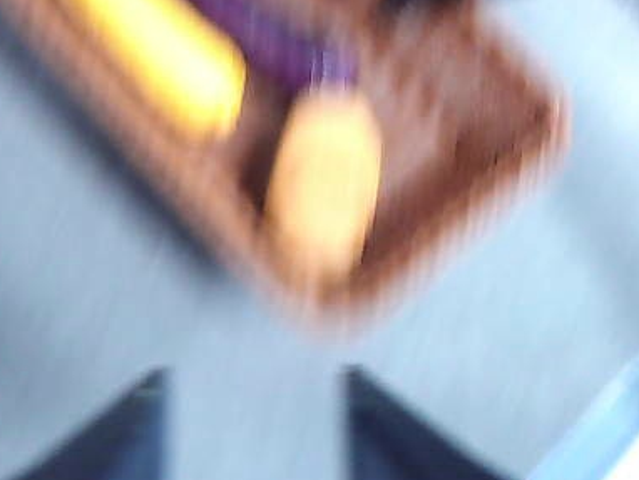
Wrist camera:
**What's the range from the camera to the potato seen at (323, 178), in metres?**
0.468 metres

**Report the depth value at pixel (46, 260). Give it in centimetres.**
42.4 centimetres

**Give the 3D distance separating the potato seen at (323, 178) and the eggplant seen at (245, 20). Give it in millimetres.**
131 millimetres

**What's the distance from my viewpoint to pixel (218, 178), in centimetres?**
48.9 centimetres

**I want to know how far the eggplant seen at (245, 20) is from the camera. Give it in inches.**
20.2 inches

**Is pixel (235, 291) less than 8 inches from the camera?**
no

